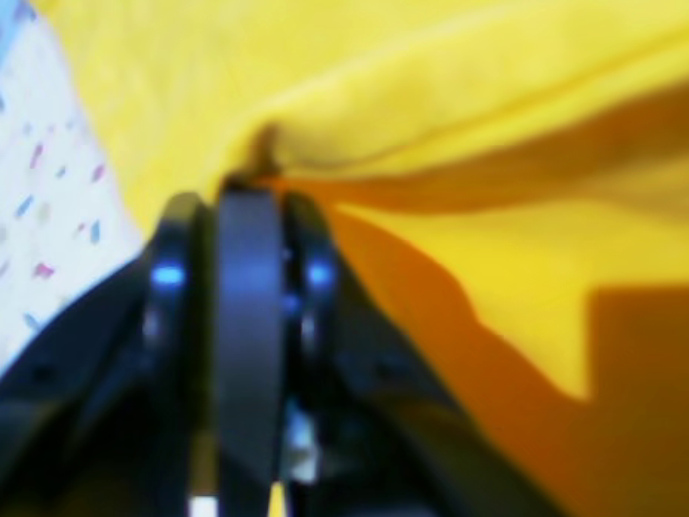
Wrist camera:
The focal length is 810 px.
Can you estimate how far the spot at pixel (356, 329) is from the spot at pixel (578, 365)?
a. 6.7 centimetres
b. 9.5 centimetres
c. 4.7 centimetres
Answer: a
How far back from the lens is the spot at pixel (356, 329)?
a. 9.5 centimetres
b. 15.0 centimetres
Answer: a
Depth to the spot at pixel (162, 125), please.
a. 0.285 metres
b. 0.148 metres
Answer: a
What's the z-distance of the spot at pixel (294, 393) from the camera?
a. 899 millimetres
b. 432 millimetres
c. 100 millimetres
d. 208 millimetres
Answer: c
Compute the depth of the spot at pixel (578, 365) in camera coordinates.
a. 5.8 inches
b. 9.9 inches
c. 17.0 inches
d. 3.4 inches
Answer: a
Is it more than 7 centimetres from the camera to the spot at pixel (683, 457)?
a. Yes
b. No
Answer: a
